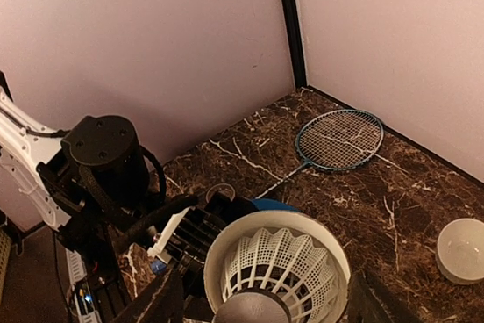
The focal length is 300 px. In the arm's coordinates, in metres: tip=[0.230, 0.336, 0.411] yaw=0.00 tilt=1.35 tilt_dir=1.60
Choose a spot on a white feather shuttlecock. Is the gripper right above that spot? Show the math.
White feather shuttlecock: at (281, 263)
Going straight down, the gripper lands at: (275, 307)
Gap right in the picture ~ 0.003 m
Gap up in the picture ~ 0.023 m
Picture right, in the arm's axes = (cos(yaw), sin(yaw)) = (cos(0.00), sin(0.00)) = (1.000, 0.000)
Picture up, in the arm's axes = (-sin(yaw), cos(yaw)) = (0.000, 1.000)
Move = gap right * picture right + gap up * picture up = 0.003 * (1.000, 0.000) + 0.023 * (0.000, 1.000) = (0.003, 0.023) m
New position = tip + move = (0.230, 0.336) + (0.003, 0.023) = (0.233, 0.359) m
Length of the move = sqrt(0.003**2 + 0.023**2) = 0.023 m
Lined up (within 0.02 m)? 0.023 >= 0.02, so no
